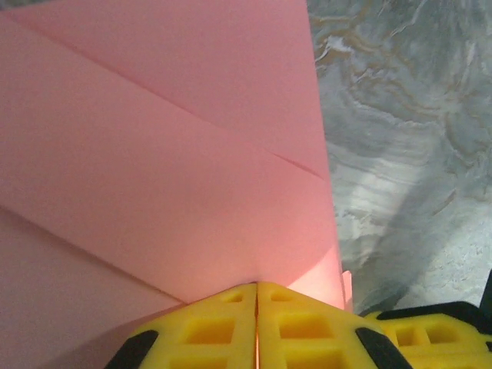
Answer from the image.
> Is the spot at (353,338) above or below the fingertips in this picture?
Below
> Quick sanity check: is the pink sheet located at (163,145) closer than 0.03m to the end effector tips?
No
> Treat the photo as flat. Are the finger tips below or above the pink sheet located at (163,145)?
Below
